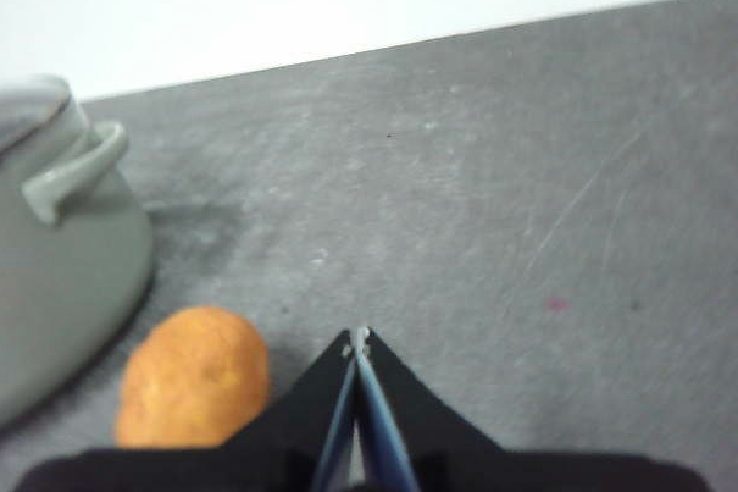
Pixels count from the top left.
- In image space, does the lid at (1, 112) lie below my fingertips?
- no
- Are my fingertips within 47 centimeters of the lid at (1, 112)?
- yes
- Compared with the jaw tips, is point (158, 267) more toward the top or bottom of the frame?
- top
